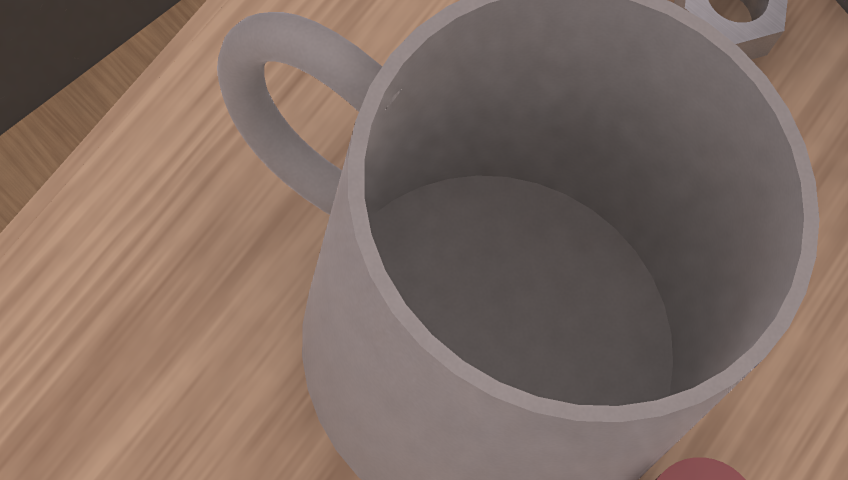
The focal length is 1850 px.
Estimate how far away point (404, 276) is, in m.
0.43
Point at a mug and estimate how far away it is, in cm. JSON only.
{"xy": [535, 233], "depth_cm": 44.0}
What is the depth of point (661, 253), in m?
0.43
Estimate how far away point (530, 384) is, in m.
0.43
